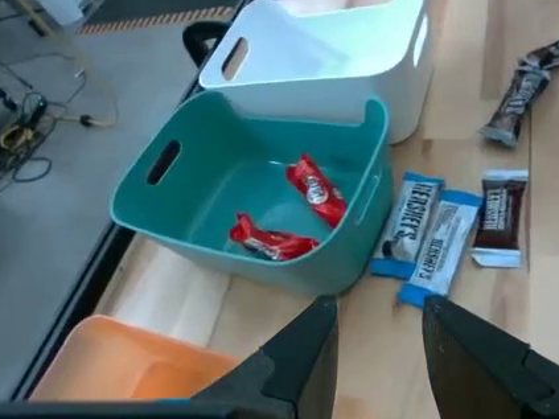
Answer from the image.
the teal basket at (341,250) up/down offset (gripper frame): 42 millimeters down
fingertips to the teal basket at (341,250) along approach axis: 150 millimeters
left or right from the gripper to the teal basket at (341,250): Left
